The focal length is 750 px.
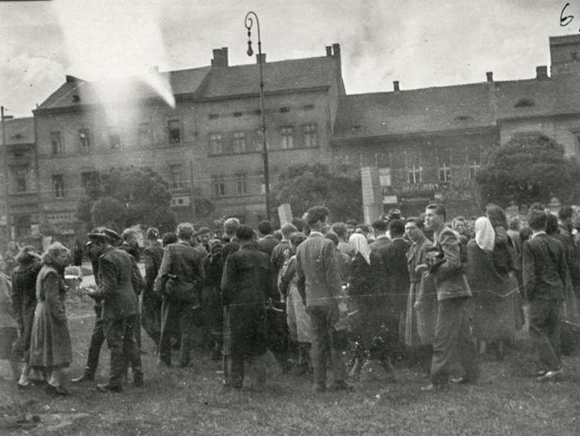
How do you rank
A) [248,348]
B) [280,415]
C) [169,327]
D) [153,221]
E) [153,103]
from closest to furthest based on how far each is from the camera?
[280,415]
[248,348]
[169,327]
[153,221]
[153,103]

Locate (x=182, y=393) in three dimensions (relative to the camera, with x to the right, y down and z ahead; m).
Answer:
(-1.25, 2.05, 8.76)

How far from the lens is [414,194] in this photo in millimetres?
53943

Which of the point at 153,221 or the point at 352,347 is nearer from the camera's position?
the point at 352,347

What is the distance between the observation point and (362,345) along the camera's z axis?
927 cm

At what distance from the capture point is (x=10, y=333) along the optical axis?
9.06 metres

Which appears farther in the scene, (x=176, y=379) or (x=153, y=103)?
(x=153, y=103)

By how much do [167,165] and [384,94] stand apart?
60.7 feet

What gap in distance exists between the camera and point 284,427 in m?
6.96

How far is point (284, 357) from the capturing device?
10.1 m

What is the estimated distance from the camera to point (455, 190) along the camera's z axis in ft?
155

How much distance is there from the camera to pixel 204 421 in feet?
24.0

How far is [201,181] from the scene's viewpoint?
58.8 m

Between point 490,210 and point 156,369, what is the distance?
5.04 m

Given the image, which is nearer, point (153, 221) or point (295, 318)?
point (295, 318)

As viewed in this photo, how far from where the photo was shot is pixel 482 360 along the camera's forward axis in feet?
33.1

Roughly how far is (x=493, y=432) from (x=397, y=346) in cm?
359

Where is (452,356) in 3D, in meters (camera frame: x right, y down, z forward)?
(1.78, 1.52, 8.26)

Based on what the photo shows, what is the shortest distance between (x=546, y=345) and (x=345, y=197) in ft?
120

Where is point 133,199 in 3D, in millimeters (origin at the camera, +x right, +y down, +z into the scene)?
(-9471, -1105, 45276)

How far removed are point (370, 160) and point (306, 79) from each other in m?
7.82

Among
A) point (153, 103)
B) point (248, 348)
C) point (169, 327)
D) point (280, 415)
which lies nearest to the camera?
point (280, 415)

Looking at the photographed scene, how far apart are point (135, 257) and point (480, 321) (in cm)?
517
